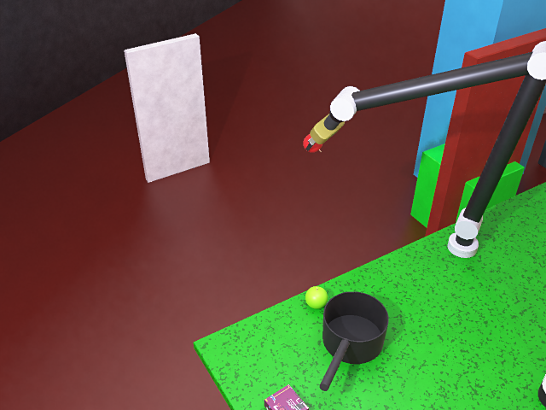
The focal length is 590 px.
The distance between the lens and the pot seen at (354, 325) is one hundred sixty-four centimetres.
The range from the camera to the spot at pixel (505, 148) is one hundred fifty-nine centimetres.
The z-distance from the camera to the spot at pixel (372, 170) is three hundred fifty-seven centimetres.
